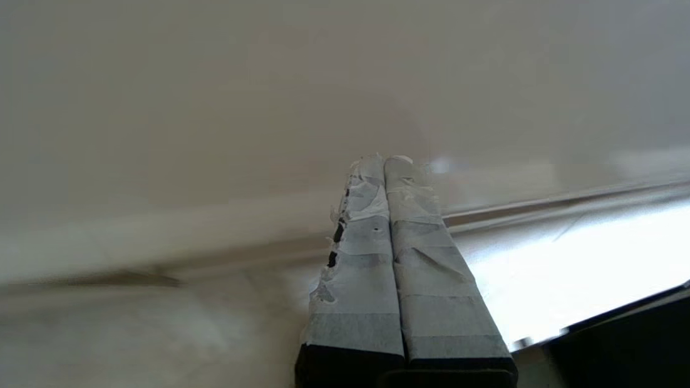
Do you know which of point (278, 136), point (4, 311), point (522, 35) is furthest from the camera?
point (522, 35)

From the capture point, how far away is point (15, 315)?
0.163m

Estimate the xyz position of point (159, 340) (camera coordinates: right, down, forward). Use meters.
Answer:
(-0.081, 0.064, 0.178)

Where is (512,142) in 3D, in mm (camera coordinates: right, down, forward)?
(107, -33, 258)

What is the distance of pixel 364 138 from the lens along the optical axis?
230 mm

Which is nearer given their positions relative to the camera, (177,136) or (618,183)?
(177,136)

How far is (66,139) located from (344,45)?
0.488 feet

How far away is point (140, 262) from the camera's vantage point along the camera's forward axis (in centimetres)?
18.0

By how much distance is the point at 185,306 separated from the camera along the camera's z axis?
183mm

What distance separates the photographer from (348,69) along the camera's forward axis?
0.234m

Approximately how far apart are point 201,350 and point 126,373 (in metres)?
0.031

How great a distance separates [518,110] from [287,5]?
159 mm

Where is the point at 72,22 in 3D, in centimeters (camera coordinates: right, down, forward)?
(-12.9, -8.1, 19.3)

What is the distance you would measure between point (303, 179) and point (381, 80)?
7.7cm

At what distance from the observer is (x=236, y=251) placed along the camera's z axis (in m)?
0.193

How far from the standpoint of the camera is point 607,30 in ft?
1.008

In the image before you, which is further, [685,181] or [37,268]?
[685,181]

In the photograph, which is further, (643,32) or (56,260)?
(643,32)

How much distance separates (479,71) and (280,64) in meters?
0.130

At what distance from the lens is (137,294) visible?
177 mm

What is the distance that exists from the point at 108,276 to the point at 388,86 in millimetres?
174

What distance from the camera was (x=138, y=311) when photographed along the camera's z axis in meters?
0.177

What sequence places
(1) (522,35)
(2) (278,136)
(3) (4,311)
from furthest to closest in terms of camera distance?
(1) (522,35)
(2) (278,136)
(3) (4,311)
